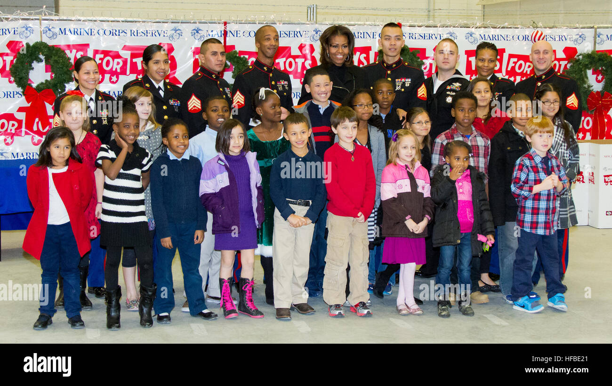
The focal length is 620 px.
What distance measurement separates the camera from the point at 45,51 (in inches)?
276

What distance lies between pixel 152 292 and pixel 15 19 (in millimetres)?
4653

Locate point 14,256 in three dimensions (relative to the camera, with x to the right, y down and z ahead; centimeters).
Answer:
(-294, 65, 624)

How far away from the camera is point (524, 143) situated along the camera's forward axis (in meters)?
4.76

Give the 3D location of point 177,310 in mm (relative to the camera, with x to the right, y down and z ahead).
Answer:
(-943, 858, 4531)

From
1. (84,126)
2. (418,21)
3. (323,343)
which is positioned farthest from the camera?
(418,21)

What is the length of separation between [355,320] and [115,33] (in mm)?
4823

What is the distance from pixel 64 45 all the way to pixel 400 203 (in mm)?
4805

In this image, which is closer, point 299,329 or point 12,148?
point 299,329

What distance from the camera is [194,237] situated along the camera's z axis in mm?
4230

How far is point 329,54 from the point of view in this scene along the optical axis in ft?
16.9

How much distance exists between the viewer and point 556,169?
4.56 m

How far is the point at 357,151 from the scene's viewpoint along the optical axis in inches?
173

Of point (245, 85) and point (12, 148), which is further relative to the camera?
point (12, 148)

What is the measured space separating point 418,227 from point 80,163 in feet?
7.75

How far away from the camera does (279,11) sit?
10.0m

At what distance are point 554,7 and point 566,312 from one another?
26.5 feet

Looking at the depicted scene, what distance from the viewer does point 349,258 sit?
4.52 meters

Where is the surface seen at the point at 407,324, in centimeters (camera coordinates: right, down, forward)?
(69, 89, 421)

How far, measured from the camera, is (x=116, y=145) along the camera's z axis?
4125mm

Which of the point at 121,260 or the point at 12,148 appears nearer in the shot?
the point at 121,260

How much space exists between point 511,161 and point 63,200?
127 inches

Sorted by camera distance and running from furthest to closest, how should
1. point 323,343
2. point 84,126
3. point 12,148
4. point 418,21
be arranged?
1. point 418,21
2. point 12,148
3. point 84,126
4. point 323,343
